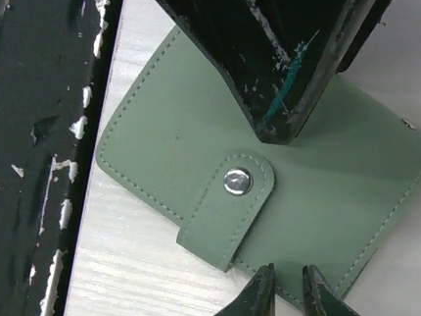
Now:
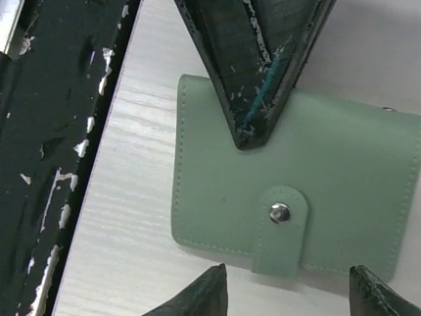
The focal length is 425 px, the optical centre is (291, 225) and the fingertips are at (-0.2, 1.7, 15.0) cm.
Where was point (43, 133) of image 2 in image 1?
[33, 113]
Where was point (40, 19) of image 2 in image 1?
out of view
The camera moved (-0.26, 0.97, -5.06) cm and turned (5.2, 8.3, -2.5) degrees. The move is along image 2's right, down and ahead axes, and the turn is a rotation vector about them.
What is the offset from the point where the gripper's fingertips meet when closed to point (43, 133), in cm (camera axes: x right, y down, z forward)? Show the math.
Same point in image 1: (33, 113)
Lens distortion: small
Without the rotation = (33, 113) rotated by (-5.2, -8.3, 2.5) degrees = (-48, 131)
Parallax in x = -48 - 43 = -91 px
Pixels from centre = -48 - 291 = -339 px
Depth = (focal length * move right - pixels from centre * move ahead) / parallax = (425 * (-0.26) - (-339) * (-5.06)) / (-91) = (-110.5 - 1715.34) / (-91) = -1825.84 / (-91) = 20.1 cm
Right of the camera ~ -11.9 cm
Down from the camera ~ -4.4 cm
Offset = (right, down, depth) - fingertips = (-11.9, -4.4, 20.1) - (-0.2, 1.7, 15.0) = (-11.7, -6.1, 5.1) cm
Between the fingers? no
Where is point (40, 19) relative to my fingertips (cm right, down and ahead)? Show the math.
Same point in image 1: out of view, so can't triangulate
Depth by eye ~ 20.7 cm
Right of the camera ~ -12.4 cm
Down from the camera ~ -10.2 cm
Offset = (right, down, depth) - fingertips = (-12.4, -10.2, 20.7) - (-0.2, 1.7, 15.0) = (-12.2, -11.9, 5.7) cm
Between the fingers? no
